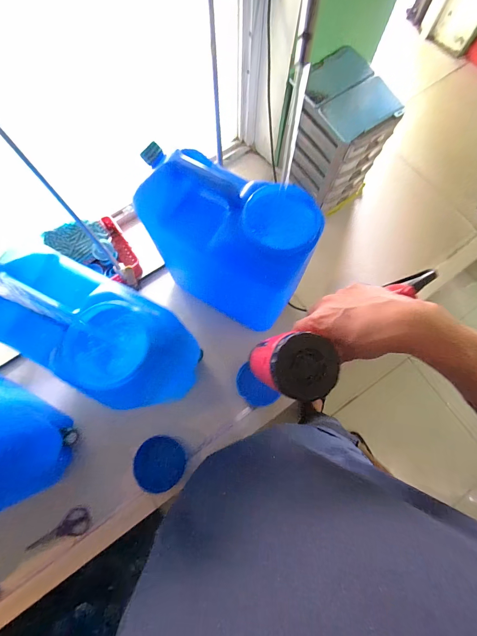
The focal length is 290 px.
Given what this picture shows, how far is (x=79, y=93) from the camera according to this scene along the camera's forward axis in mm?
621

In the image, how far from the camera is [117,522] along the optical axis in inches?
26.00

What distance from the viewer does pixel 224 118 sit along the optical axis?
2.810 ft

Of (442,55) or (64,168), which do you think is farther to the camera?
(442,55)

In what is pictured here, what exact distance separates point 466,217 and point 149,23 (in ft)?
3.204

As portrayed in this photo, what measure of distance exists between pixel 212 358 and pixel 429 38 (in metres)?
1.441

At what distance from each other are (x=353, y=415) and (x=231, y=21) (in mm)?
1521

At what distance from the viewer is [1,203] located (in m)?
0.660

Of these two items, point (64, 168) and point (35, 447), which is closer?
point (35, 447)

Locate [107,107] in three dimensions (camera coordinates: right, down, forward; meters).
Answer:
(-0.306, -0.490, 0.668)

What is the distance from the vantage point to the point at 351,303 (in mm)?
304

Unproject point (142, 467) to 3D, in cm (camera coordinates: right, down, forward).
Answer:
(-22.9, 35.5, 68.1)

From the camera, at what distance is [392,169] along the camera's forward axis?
1018 mm

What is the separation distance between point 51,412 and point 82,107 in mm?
677

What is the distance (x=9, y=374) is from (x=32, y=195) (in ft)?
1.497

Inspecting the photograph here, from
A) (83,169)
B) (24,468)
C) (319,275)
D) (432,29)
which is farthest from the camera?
(432,29)

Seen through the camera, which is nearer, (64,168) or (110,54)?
(110,54)

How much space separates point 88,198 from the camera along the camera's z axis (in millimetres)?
769

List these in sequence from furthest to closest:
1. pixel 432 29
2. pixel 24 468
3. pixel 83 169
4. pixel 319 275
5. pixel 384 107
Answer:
pixel 432 29, pixel 319 275, pixel 83 169, pixel 384 107, pixel 24 468

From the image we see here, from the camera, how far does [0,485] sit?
520 mm

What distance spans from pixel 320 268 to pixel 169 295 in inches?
18.77

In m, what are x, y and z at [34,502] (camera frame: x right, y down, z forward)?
(-0.488, 0.440, 0.684)

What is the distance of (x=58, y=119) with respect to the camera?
2.056 feet
